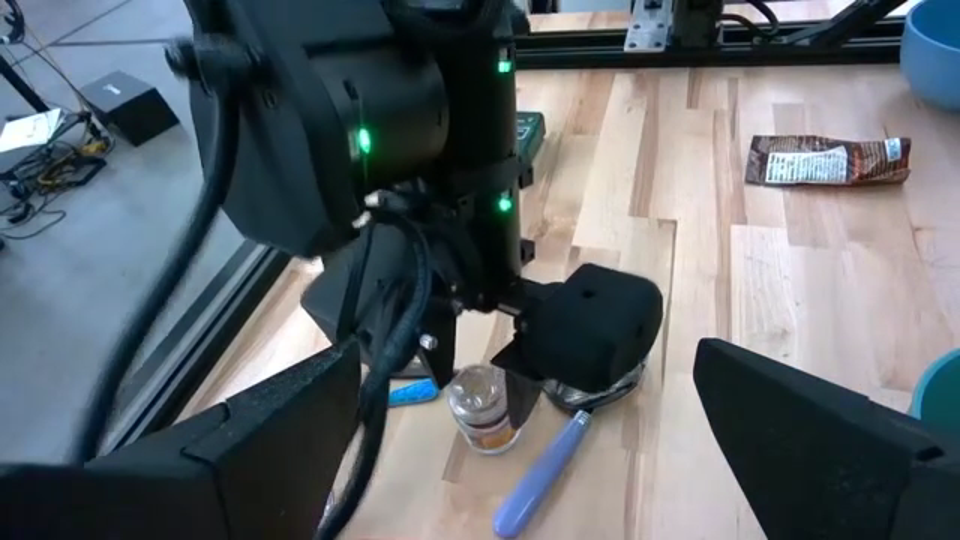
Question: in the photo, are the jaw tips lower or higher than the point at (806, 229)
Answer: lower

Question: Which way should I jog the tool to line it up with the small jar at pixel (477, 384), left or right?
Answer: left

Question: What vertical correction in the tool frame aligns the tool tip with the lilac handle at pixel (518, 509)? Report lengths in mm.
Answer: 176 down

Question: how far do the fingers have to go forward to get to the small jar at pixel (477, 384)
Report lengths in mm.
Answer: 159

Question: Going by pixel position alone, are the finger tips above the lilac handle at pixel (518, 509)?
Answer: yes

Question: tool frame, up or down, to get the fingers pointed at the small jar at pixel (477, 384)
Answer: down

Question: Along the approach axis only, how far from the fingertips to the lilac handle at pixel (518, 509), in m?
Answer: 0.13

